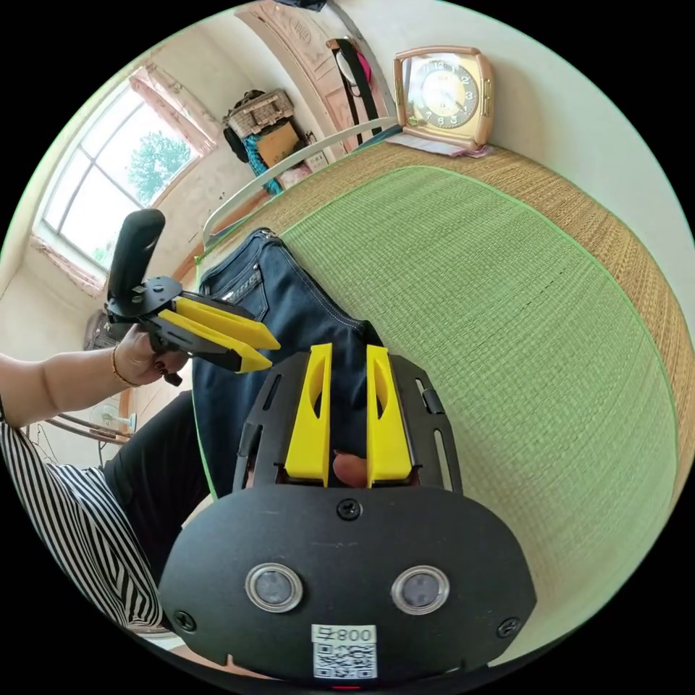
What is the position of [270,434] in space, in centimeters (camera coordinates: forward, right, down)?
(6.9, -3.0, 3.0)

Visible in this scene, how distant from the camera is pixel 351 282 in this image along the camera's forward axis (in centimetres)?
27.8

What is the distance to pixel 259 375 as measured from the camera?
0.26m

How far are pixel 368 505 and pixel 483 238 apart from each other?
334 mm

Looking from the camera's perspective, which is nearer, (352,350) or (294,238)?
(352,350)

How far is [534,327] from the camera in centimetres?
17.4

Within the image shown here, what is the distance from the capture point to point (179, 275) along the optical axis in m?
2.04

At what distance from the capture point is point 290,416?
7.6cm

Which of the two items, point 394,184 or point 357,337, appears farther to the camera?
point 394,184

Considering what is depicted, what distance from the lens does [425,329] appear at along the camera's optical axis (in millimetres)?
219

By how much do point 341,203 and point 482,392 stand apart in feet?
1.43

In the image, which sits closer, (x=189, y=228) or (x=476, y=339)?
(x=476, y=339)

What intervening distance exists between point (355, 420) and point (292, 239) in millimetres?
368

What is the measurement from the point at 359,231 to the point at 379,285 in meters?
0.13

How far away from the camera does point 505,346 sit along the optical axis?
0.18m

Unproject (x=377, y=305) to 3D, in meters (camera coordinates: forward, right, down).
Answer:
(0.250, 0.032, -0.059)

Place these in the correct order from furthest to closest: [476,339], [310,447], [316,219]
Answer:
[316,219], [476,339], [310,447]

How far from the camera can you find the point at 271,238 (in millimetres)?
323

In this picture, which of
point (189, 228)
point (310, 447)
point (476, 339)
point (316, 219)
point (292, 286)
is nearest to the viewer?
point (310, 447)

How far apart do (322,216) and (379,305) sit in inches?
10.86

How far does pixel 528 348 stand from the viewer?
17.1 cm

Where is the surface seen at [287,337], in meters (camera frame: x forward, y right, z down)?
(0.251, -0.082, -0.019)

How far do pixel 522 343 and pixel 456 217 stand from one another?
0.738ft
